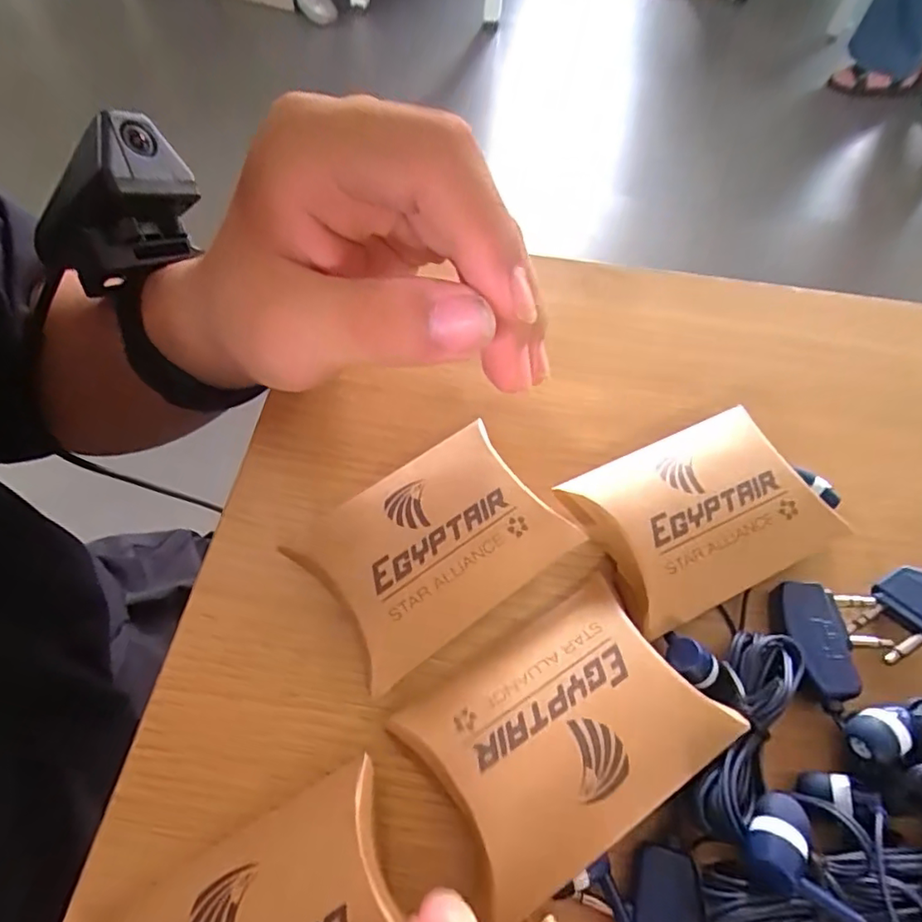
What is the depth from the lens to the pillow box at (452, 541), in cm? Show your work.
Opposite edges: (370, 693), (583, 531)
Real span across the view ≈ 8.4 cm
Apparent span = √((583 − 370)² + (693 − 531)²) = 268 px
Focal length ≈ 560 px
Distance from the camera = focal length × real span ÷ apparent span = 560 × 8.4 ÷ 268 = 17.6 cm
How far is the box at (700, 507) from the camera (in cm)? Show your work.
Opposite edges: (627, 611), (828, 503)
Real span across the view ≈ 7.5 cm
Apparent span = √((828 − 627)² + (611 − 503)²) = 228 px
Distance from the camera = focal length × real span ÷ apparent span = 560 × 7.5 ÷ 228 = 18.4 cm
